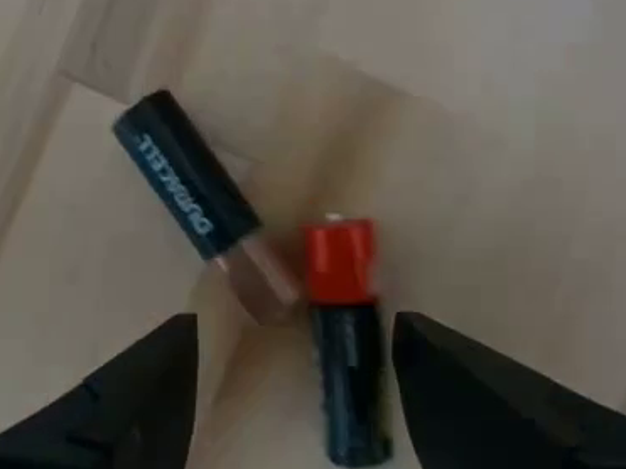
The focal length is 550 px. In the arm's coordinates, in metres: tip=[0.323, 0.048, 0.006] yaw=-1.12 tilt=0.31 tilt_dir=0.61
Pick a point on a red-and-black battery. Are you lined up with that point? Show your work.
Red-and-black battery: pixel (341, 240)
Spot straight below the gripper: (291, 331)
Error right in the image ~ 0.010 m
Error up in the image ~ 0.020 m
Image right, in the arm's axes = (cos(yaw), sin(yaw)) = (cos(-1.12), sin(-1.12)) = (0.436, -0.900)
Image up, in the arm's axes = (-sin(yaw), cos(yaw)) = (0.900, 0.436)
Move = error right * image right + error up * image up = 0.010 * (0.436, -0.900) + 0.020 * (0.900, 0.436) = (0.022, 0.000) m
Target = tip + move = (0.323, 0.048) + (0.022, 0.000) = (0.345, 0.048) m
Length of the move = sqrt(0.022**2 + 0.000**2) = 0.022 m
Lined up (within 0.02 m)? 0.022 >= 0.02, so no
